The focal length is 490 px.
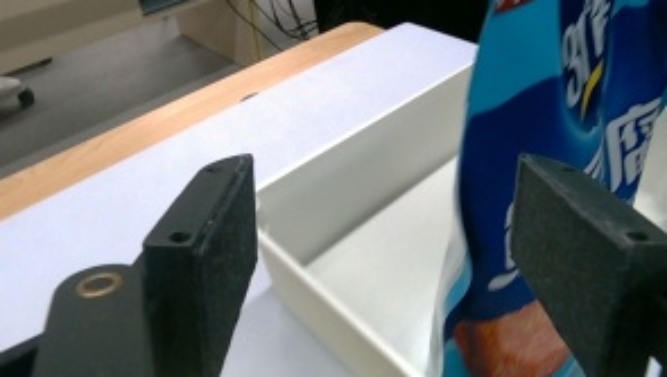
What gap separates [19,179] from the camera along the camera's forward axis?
19.37 inches

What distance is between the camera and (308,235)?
0.358 metres

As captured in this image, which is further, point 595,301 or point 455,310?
point 455,310

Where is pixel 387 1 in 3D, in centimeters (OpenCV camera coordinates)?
(17.3, -59.7, 152.9)

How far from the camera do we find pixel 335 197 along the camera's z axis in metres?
0.364

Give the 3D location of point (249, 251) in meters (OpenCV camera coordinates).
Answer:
(-0.018, 0.013, 0.106)

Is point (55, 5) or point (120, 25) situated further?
point (120, 25)

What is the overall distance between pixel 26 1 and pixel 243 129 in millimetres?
1095

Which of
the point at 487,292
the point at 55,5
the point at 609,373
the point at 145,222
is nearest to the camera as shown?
the point at 609,373

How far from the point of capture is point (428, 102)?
1.302 feet

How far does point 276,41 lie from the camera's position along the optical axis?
187.8 centimetres

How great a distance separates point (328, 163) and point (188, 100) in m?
0.311

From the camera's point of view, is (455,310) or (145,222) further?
(145,222)

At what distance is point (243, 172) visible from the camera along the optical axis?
0.333ft

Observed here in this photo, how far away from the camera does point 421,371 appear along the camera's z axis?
0.299 metres

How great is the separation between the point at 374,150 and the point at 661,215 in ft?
0.729

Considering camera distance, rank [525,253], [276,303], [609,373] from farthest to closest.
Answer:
[276,303] > [525,253] > [609,373]

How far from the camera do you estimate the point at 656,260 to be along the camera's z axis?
0.073 metres

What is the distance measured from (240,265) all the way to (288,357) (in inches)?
9.28

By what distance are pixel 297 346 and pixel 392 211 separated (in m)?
0.137

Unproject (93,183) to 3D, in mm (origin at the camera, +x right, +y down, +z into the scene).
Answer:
(-221, -5, 453)

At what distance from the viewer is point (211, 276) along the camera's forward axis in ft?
0.254

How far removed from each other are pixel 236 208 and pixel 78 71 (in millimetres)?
2149
